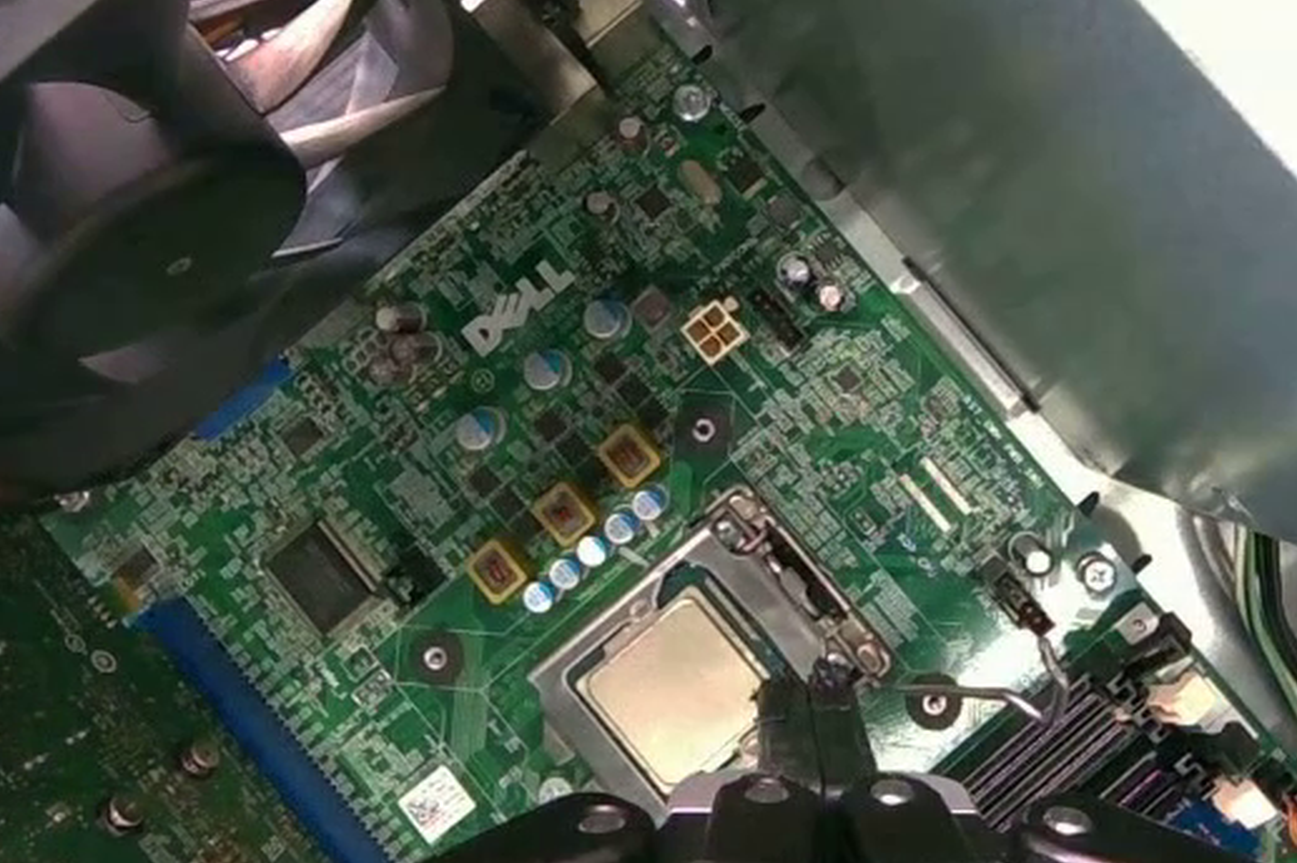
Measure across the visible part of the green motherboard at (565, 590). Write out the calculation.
Real span ≈ 16.1 cm
Endpoints: (321, 779), (915, 321)
Span in pixels = √((915 − 321)² + (779 − 321)²) = 750 px
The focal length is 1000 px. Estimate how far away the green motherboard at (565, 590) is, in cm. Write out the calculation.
Depth = focal length × real span / span in pixels = 1000 × 16.1 / 750 = 21.5 cm
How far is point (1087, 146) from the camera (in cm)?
10.0
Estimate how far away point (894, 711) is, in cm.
21.0
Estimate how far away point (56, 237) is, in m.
0.10
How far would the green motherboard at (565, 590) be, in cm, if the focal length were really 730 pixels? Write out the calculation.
Depth = focal length × real span / span in pixels = 730 × 16.1 / 750 = 15.7 cm
